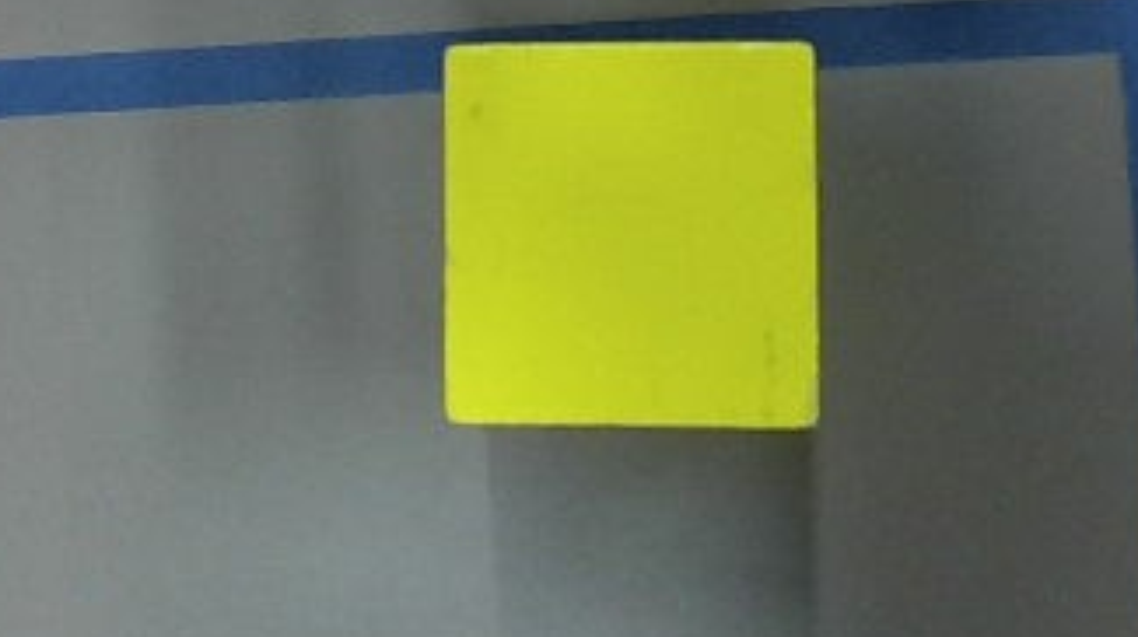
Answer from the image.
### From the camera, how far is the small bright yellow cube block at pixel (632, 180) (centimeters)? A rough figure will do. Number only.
22

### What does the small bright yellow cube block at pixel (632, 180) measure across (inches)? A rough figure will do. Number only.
2

